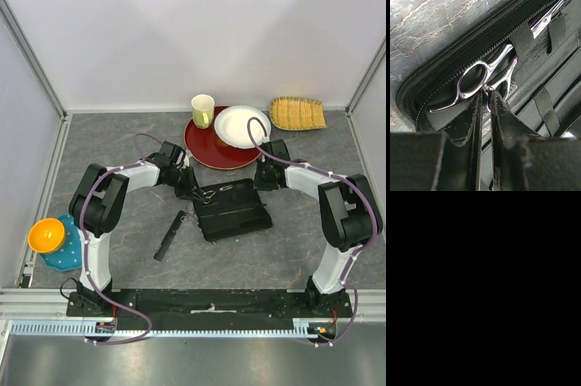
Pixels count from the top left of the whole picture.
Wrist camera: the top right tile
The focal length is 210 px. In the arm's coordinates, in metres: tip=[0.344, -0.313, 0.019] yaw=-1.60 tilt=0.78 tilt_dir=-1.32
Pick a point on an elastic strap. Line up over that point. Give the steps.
Elastic strap: pixel (522, 38)
Going straight down, the gripper lands at: (486, 95)
Gap right in the picture: about 0.028 m
Gap up in the picture: about 0.037 m
Picture right, in the arm's axes = (cos(yaw), sin(yaw)) = (cos(-1.60), sin(-1.60)) = (-0.029, -1.000)
Picture up, in the arm's axes = (-sin(yaw), cos(yaw)) = (1.000, -0.029)
Move = gap right * picture right + gap up * picture up = 0.028 * (-0.029, -1.000) + 0.037 * (1.000, -0.029) = (0.036, -0.029) m
Target = tip + move = (0.344, -0.313) + (0.036, -0.029) = (0.380, -0.342) m
Length of the move = sqrt(0.036^2 + (-0.029)^2) = 0.046 m
Lined up before the move (within 0.02 m)? 0.046 >= 0.02, so no
